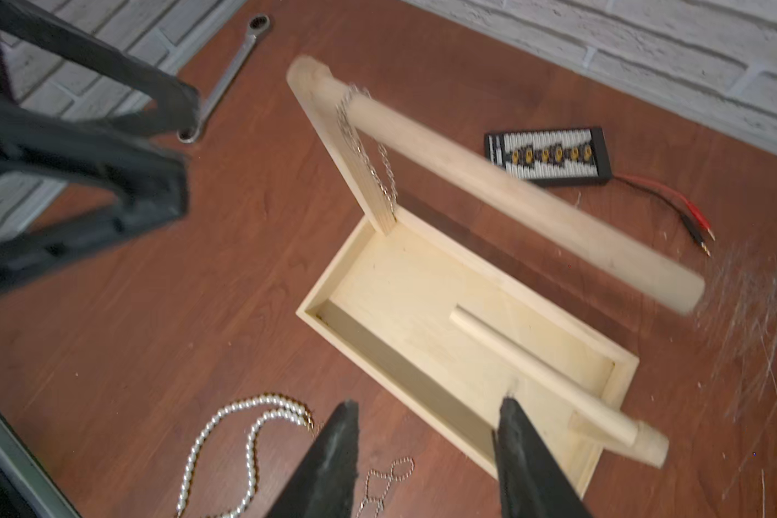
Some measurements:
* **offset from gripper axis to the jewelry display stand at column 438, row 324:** 0.008 m right, then 0.191 m down
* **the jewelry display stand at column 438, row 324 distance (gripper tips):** 0.309 m
